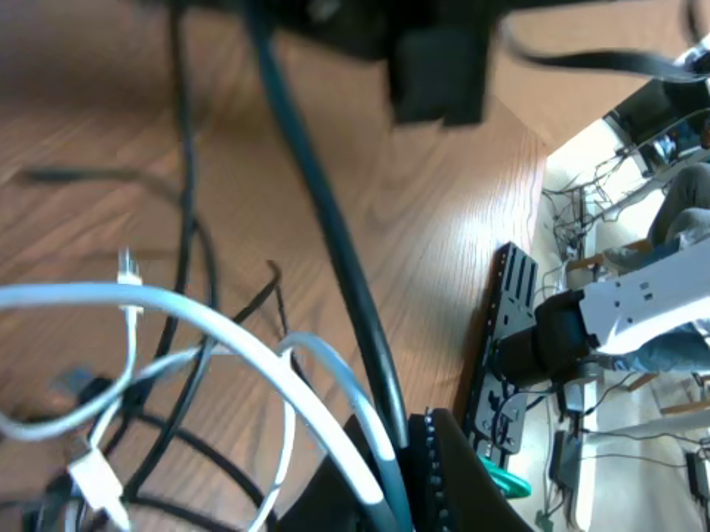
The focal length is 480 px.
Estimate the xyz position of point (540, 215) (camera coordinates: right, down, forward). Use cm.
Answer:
(98.9, -27.2, 247.1)

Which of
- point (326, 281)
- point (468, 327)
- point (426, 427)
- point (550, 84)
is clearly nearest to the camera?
point (426, 427)

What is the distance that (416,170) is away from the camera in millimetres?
674

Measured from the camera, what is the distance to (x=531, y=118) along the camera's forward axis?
92.0cm

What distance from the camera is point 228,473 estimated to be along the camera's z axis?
383 mm

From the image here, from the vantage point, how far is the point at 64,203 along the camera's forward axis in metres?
0.410

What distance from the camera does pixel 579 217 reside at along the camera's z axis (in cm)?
269.7

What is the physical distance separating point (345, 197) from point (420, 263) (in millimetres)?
124

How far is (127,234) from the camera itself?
0.425m

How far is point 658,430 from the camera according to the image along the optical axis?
174.1 cm

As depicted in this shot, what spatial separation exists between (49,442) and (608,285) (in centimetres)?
45.5

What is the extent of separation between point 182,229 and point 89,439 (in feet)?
0.613

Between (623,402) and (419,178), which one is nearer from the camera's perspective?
(419,178)

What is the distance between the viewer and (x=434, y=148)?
72.0 centimetres

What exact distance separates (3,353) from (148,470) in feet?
0.410

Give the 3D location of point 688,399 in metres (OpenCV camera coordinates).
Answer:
(1.793, 0.722, 2.396)

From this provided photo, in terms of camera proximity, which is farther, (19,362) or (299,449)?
(299,449)

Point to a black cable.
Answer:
(323, 222)
